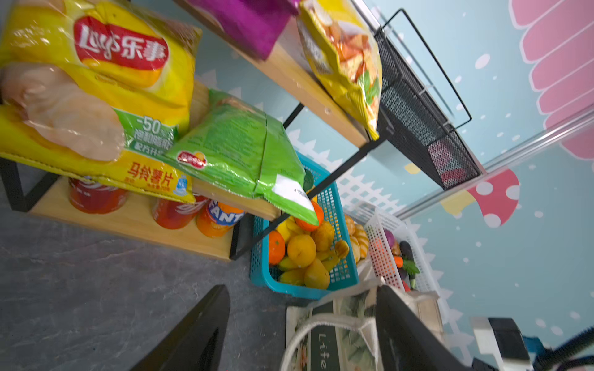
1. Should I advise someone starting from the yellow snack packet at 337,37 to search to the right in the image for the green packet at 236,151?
no
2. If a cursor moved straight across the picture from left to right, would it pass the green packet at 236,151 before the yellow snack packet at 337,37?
yes
